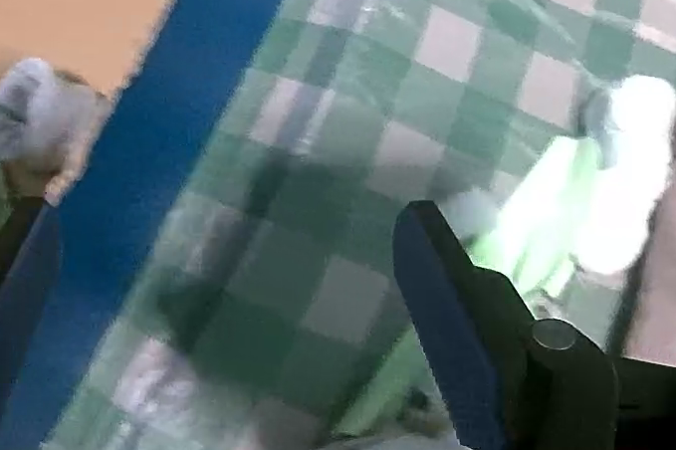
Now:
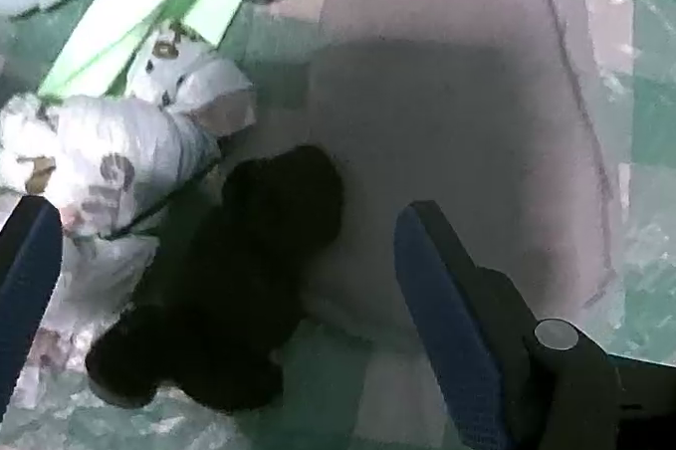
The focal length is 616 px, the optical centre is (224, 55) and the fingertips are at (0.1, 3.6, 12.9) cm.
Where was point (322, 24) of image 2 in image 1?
[625, 295]
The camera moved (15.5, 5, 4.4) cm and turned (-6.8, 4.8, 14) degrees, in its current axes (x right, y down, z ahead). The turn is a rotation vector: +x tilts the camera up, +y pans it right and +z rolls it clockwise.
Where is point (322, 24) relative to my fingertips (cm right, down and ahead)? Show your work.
Match in image 1: (625, 295)
Lens distortion: too large to triangulate
Depth by eye ~ 18.7 cm
Right of the camera = (x - centre x) * depth / focal length = (322 - 224) * 18.7 / 616 = 3.0 cm
Down from the camera = (y - centre y) * depth / focal length = (24 - 55) * 18.7 / 616 = -0.9 cm
From the fingertips = (right, down, depth) - fingertips = (3.0, -0.9, 18.7) - (0.1, 3.6, 12.9) = (2.9, -4.5, 5.8) cm
Would the fingertips close on that exact spot? no
